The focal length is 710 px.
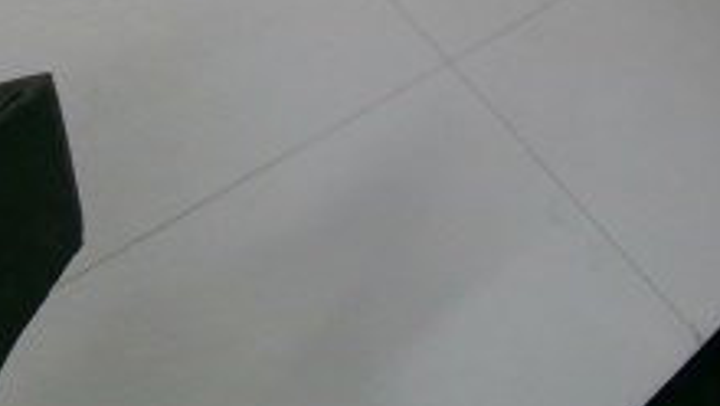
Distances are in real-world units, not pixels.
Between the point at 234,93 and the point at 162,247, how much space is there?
0.164ft

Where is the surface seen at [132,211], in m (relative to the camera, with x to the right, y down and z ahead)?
(-0.057, 0.002, 0.181)

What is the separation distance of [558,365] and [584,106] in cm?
8.4

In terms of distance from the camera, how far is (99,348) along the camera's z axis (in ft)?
0.543

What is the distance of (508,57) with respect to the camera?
225 millimetres

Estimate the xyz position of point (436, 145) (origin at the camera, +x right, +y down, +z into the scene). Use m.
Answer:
(0.022, -0.017, 0.206)

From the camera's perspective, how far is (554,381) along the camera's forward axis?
0.181 meters

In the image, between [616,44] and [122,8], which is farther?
[616,44]

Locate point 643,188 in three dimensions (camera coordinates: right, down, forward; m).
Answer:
(0.085, -0.005, 0.212)

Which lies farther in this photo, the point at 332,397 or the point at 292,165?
the point at 292,165

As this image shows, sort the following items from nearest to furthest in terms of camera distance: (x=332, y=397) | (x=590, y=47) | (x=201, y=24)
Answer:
1. (x=332, y=397)
2. (x=201, y=24)
3. (x=590, y=47)

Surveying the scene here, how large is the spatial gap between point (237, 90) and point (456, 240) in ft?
0.246

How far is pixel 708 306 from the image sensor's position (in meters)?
0.198

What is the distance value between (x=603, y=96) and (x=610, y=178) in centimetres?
3.0

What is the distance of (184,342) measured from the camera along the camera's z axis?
6.67 inches

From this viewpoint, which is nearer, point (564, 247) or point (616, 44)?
point (564, 247)

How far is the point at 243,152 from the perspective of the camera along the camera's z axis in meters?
0.194

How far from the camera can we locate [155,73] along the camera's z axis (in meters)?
0.200

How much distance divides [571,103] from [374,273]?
0.287 feet

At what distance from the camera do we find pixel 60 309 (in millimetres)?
168

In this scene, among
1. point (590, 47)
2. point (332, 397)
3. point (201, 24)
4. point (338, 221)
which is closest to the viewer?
point (332, 397)

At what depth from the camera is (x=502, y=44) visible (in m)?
0.227

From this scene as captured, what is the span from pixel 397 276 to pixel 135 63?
0.095m
